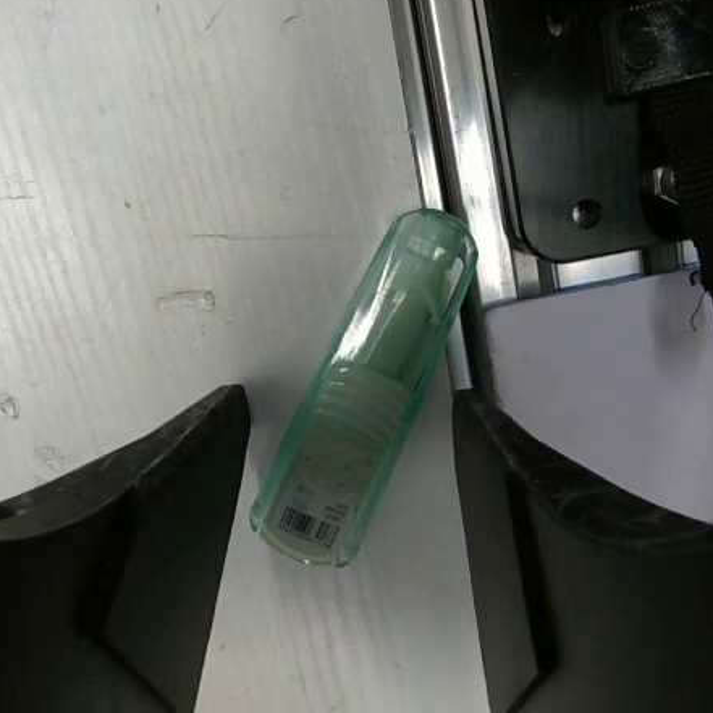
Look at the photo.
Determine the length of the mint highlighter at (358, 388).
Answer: My estimate is 85 millimetres.
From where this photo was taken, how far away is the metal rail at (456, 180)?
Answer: It's 142 millimetres away.
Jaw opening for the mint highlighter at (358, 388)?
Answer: Somewhere near 24 millimetres.
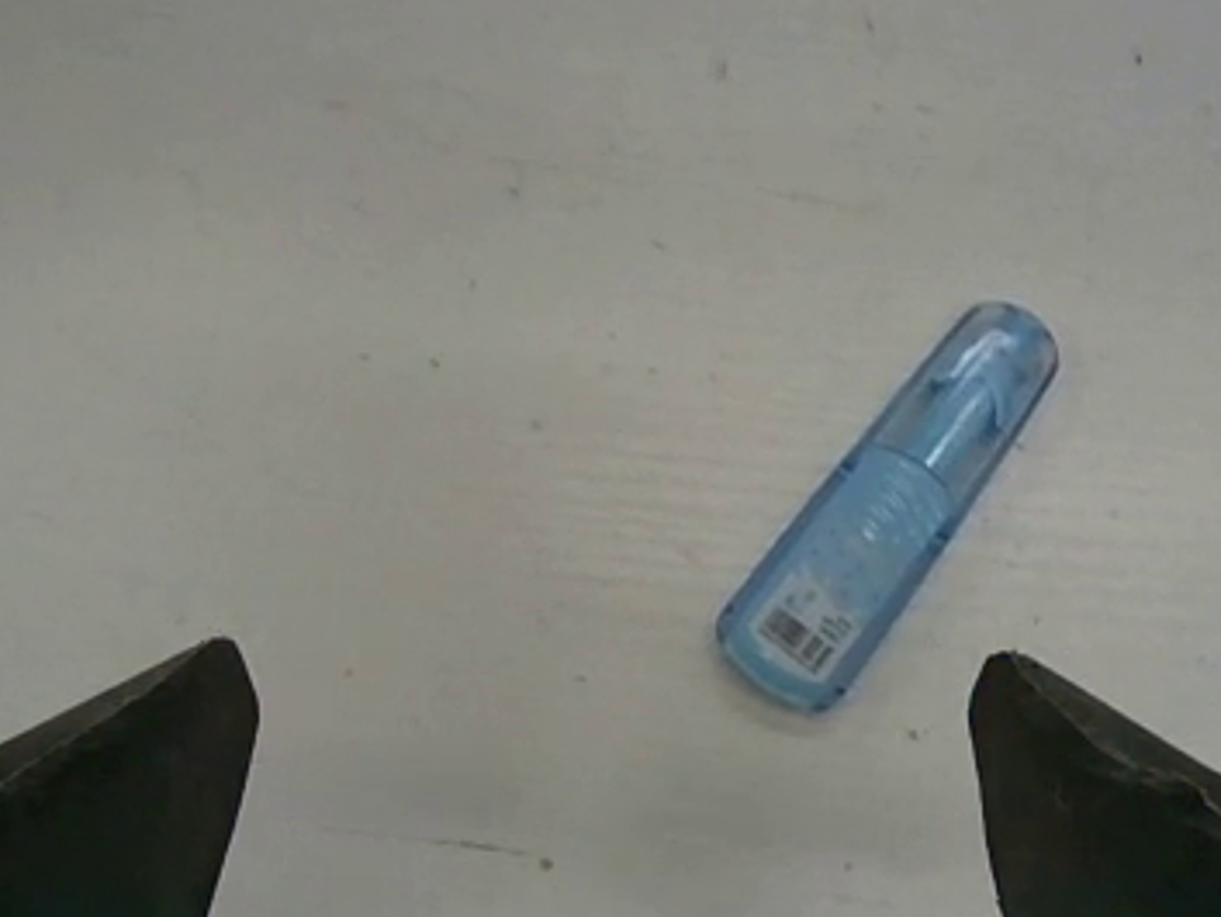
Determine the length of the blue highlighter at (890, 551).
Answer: My estimate is 85 millimetres.
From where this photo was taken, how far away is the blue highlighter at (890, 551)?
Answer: It's 244 millimetres away.
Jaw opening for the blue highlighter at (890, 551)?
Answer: Somewhere near 24 millimetres.
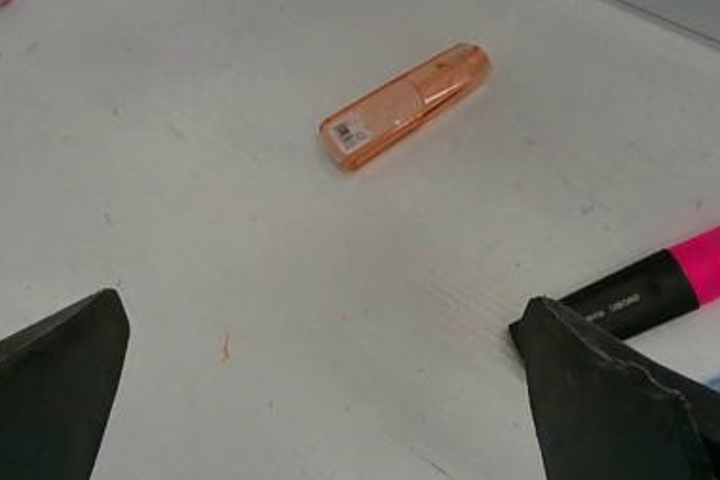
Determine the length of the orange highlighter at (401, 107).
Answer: My estimate is 87 millimetres.
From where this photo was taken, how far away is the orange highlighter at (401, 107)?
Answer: It's 340 millimetres away.
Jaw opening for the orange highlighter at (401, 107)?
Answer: Somewhere near 25 millimetres.
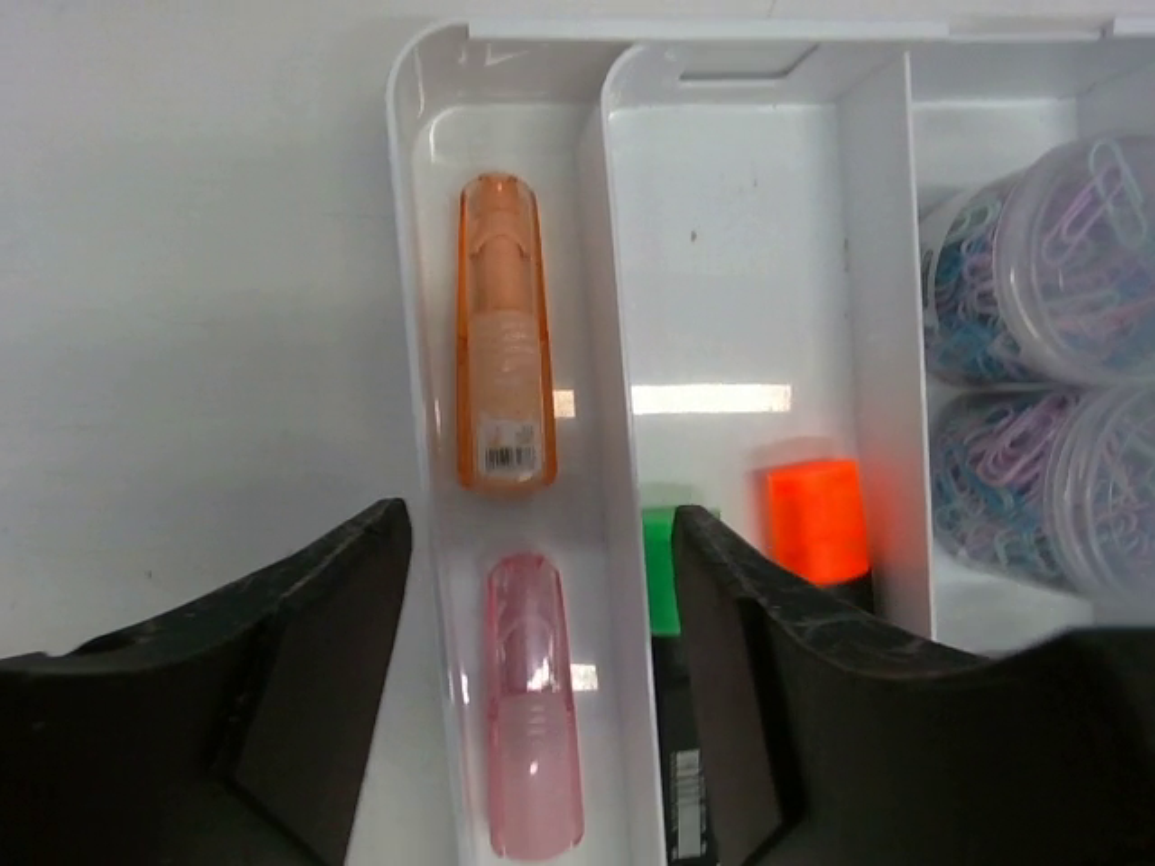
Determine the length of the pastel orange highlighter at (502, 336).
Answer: My estimate is 84 millimetres.
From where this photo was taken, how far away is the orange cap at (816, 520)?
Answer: It's 196 millimetres away.
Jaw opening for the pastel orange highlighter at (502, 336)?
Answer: Somewhere near 24 millimetres.
